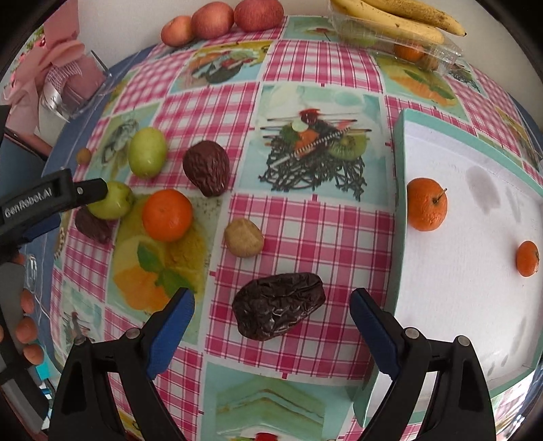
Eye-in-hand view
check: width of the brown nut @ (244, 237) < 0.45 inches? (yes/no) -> no
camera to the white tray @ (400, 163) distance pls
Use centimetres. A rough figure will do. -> Around 12 centimetres.
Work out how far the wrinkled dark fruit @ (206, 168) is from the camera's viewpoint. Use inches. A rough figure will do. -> 5 inches from the camera.
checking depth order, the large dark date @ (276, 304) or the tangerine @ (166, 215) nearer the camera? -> The large dark date is closer to the camera.
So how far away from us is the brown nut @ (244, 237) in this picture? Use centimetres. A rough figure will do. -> I'd say 12 centimetres.
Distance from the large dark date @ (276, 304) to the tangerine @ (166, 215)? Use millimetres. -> That's roughly 91 millimetres.
